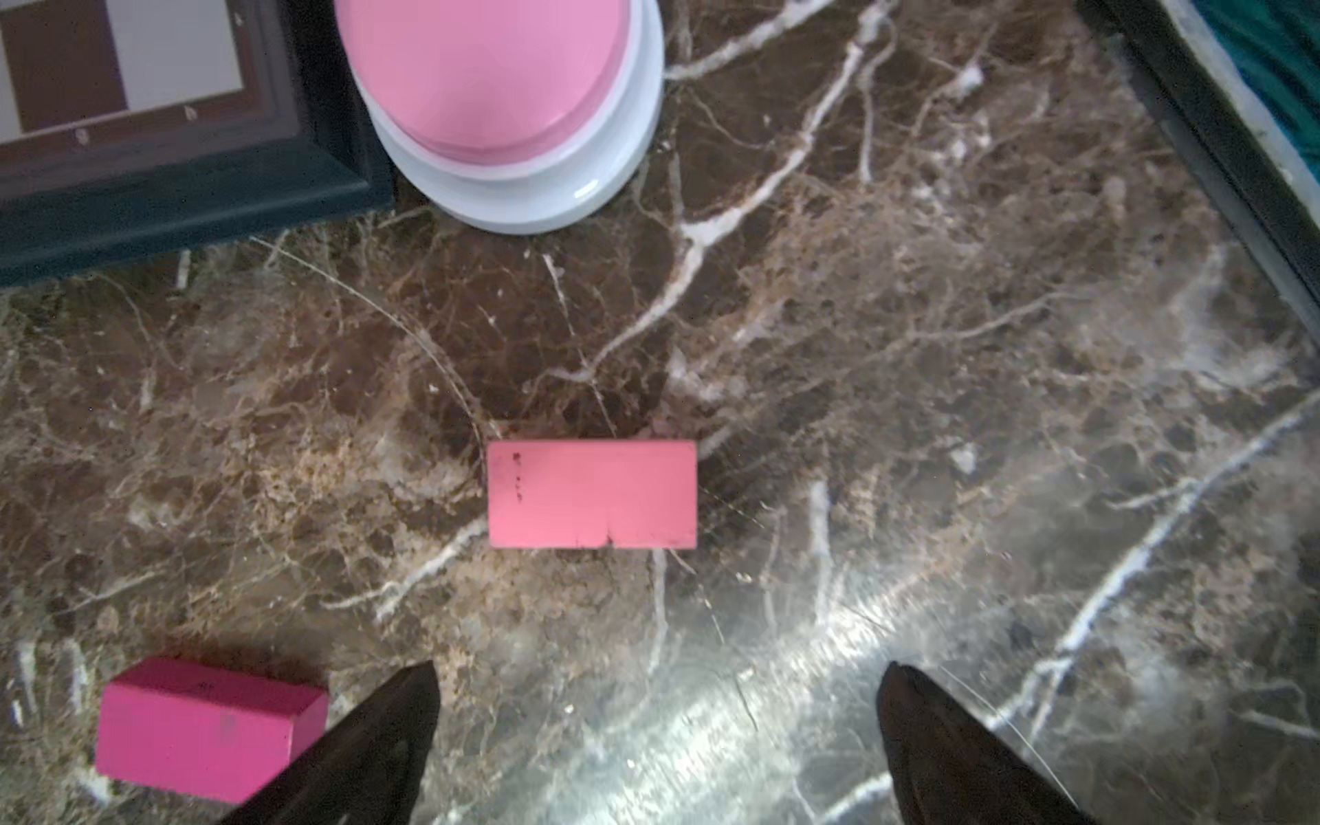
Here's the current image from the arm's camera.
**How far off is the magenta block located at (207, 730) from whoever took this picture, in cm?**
~14.0 centimetres

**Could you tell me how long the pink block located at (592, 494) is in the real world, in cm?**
~6.1 centimetres

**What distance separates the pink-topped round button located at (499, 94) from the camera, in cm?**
~11.1 centimetres

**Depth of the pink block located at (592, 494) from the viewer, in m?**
~0.133 metres

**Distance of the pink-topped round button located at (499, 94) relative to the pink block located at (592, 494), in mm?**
~97 millimetres

